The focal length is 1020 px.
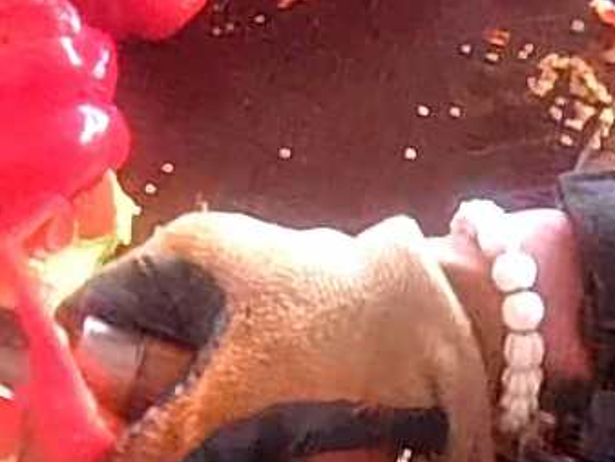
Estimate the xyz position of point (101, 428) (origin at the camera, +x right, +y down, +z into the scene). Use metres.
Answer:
(-0.052, 0.049, 0.261)

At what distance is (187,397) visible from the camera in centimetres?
26.1

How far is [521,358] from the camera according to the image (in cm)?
27.2

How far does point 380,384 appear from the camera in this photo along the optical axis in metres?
0.261

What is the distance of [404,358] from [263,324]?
0.037 meters

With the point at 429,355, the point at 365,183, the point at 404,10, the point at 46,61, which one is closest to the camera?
the point at 429,355

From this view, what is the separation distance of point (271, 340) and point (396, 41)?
0.942 ft

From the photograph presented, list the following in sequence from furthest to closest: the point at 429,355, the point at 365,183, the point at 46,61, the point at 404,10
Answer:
the point at 404,10, the point at 365,183, the point at 46,61, the point at 429,355

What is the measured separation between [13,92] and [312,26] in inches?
6.65

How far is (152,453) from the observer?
0.840 ft

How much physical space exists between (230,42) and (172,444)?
308 millimetres

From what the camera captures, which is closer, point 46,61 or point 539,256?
point 539,256

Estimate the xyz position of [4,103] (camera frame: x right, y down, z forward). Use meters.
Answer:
(-0.125, -0.053, 0.417)

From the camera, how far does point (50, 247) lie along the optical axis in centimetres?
40.5

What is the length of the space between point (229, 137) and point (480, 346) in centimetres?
25.3

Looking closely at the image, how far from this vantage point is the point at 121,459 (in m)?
0.258

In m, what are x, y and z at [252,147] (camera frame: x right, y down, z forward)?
(-0.026, -0.040, 0.488)

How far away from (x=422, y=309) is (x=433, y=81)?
25.0 centimetres

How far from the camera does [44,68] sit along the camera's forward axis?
1.376 feet

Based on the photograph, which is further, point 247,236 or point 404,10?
point 404,10

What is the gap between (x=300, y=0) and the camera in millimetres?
531

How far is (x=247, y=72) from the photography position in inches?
20.29
